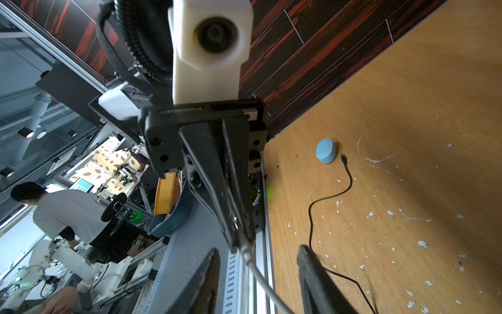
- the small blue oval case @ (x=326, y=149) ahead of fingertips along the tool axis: 30.3cm
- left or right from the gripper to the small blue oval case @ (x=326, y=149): Right
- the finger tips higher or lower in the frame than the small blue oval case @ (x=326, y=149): Lower
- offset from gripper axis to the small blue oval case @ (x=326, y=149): 16.3cm to the right and 8.0cm down
